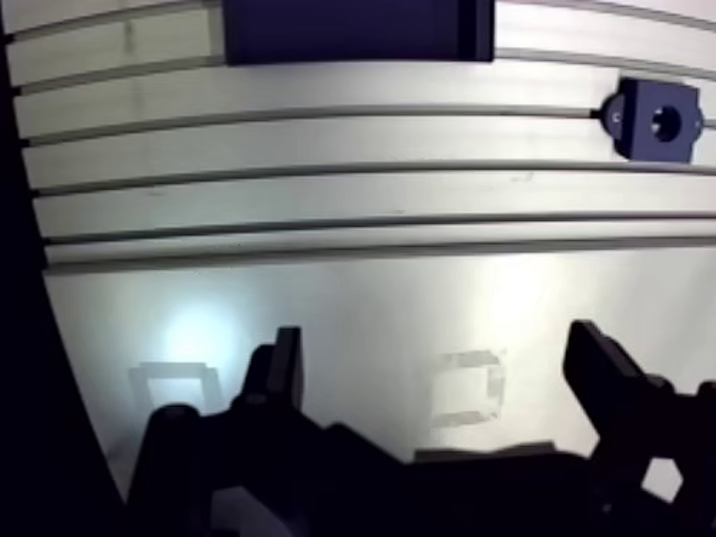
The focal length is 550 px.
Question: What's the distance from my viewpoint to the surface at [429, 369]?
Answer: Approx. 0.550 m

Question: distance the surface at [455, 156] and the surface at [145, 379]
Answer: Approx. 0.379 m

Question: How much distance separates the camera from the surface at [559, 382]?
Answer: Approx. 0.573 m

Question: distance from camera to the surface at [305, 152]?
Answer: Approx. 0.456 m

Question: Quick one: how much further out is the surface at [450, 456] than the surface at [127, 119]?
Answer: Approx. 0.178 m

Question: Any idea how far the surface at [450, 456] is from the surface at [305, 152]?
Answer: Approx. 0.384 m

